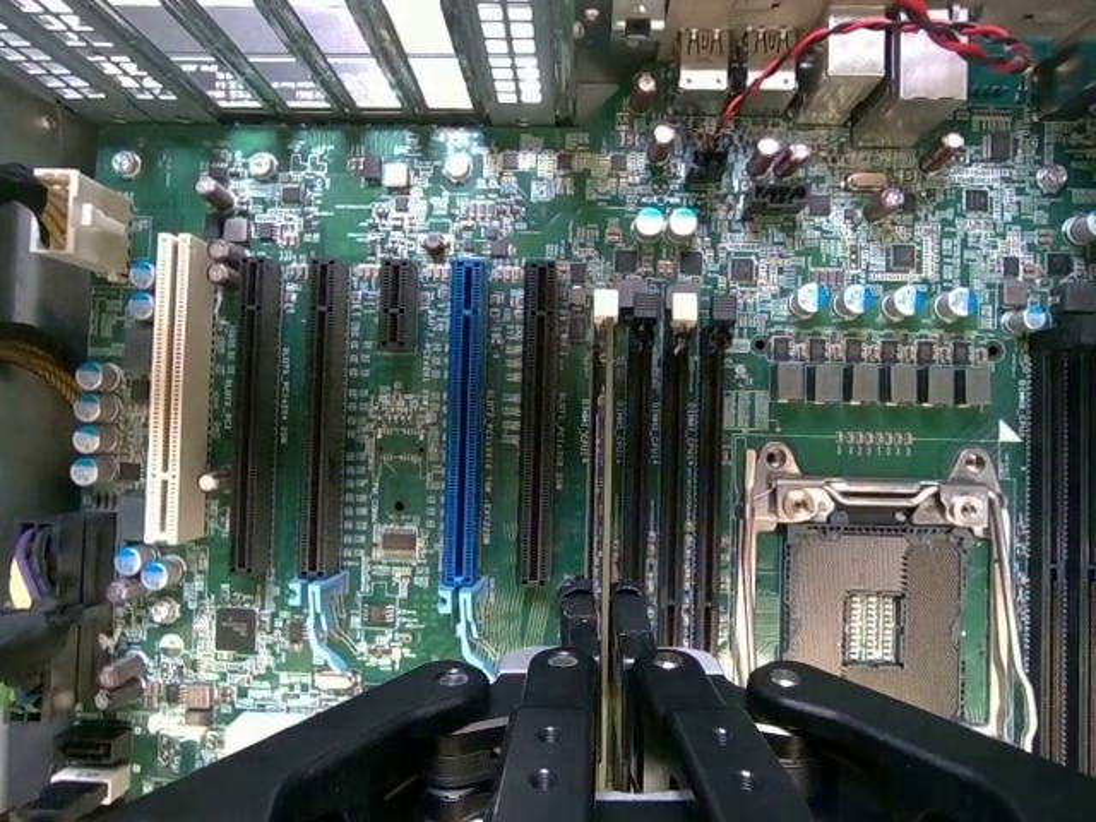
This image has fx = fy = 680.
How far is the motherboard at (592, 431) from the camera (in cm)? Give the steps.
Real size: about 27.2 cm
Opposite edges: (80, 458), (1028, 409)
Size in pixels = sqrt((1028 - 80)^2 + (458 - 409)^2) = 949 px
Depth = focal length * real size / size in pixels = 680 * 27.2 / 949 = 19.5 cm
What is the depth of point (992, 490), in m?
0.19
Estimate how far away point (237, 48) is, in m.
0.16
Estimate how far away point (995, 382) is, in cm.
18.9
